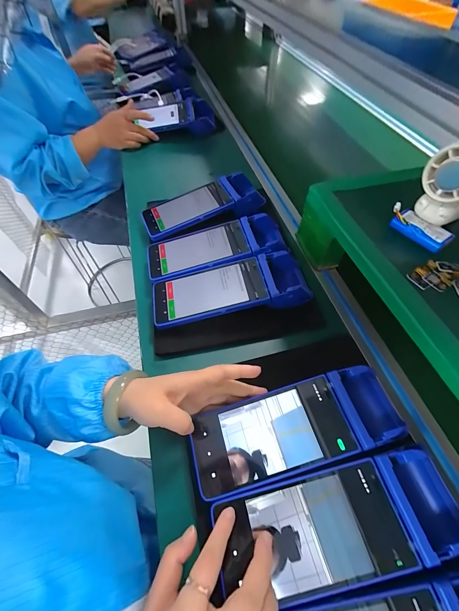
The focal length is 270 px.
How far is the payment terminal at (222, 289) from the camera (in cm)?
39.0
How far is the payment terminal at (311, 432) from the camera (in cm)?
28.8
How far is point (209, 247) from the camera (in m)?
0.418
